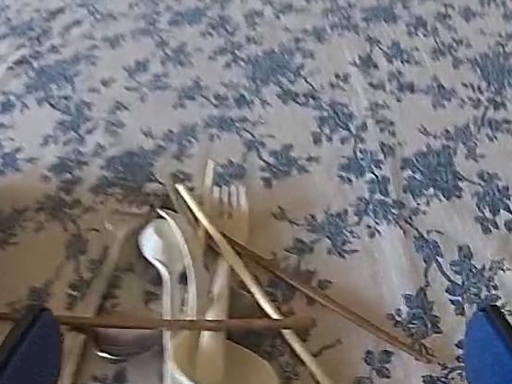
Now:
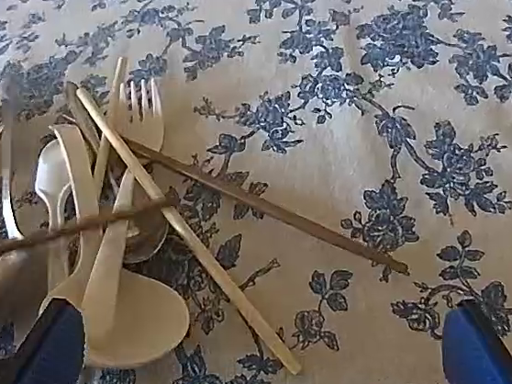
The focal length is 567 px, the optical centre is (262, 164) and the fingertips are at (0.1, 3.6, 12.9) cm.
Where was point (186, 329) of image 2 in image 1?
out of view
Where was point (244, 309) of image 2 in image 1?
[315, 371]
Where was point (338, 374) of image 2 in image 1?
out of view
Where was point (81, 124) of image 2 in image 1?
[179, 213]
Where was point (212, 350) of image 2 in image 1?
out of view
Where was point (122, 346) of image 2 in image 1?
out of view
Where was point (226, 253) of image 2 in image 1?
[301, 330]
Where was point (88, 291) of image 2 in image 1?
[200, 350]
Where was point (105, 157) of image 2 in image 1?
[201, 244]
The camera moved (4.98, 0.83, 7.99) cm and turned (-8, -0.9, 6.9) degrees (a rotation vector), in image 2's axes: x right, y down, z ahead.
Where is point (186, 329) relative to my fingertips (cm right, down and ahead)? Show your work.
Same point in image 1: out of view, so can't triangulate
Depth by eye ≈ 19.9 cm
Right of the camera ≈ -2.8 cm
Down from the camera ≈ 6.0 cm
Offset = (right, down, depth) - fingertips = (-2.8, 6.0, 19.9) - (0.1, 3.6, 12.9) = (-2.9, 2.4, 7.0) cm
Between the fingers? no
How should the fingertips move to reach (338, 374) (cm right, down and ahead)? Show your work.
Same point in image 1: out of view, so can't triangulate
Depth by eye ≈ 18.9 cm
Right of the camera ≈ 2.7 cm
Down from the camera ≈ 7.4 cm
Offset = (right, down, depth) - fingertips = (2.7, 7.4, 18.9) - (0.1, 3.6, 12.9) = (2.6, 3.8, 6.0) cm
Between the fingers? no
